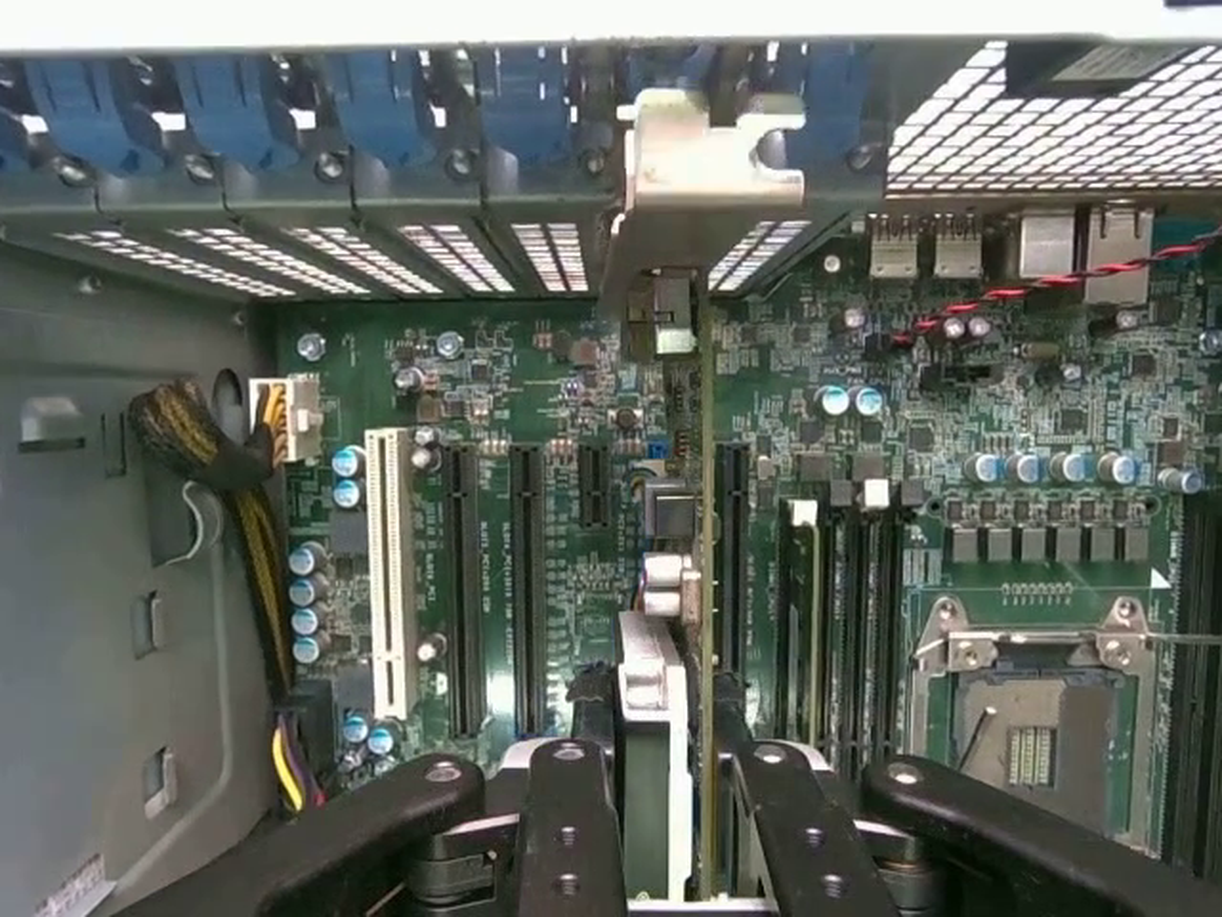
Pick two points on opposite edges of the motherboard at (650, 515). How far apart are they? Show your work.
Real size ≈ 27.7 cm
Endpoints: (288, 488), (1181, 555)
Apparent size = √((1181 - 288)² + (555 - 488)²) = 896 px
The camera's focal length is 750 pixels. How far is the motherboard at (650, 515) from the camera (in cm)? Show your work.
Distance from the camera = focal length · real size / apparent size = 750 · 27.7 / 896 = 23.2 cm
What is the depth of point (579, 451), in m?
0.22
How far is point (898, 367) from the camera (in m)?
0.23
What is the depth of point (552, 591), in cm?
23.2
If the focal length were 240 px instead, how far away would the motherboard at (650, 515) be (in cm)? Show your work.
Distance from the camera = focal length · real size / apparent size = 240 · 27.7 / 896 = 7.4 cm
